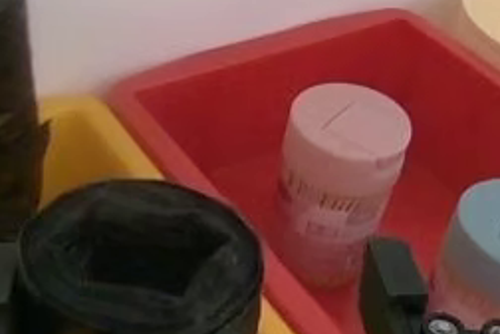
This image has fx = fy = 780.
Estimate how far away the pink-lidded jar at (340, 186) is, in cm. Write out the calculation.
Physical span: about 4.5 cm
Edges: (283, 172), (387, 198)
Span in the image = sqrt((387 - 283)^2 + (198 - 172)^2) = 107 px
Depth = focal length * physical span / span in the image = 780 * 4.5 / 107 = 32.8 cm
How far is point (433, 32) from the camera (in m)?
0.41
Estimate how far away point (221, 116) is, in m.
0.39
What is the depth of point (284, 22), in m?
0.40
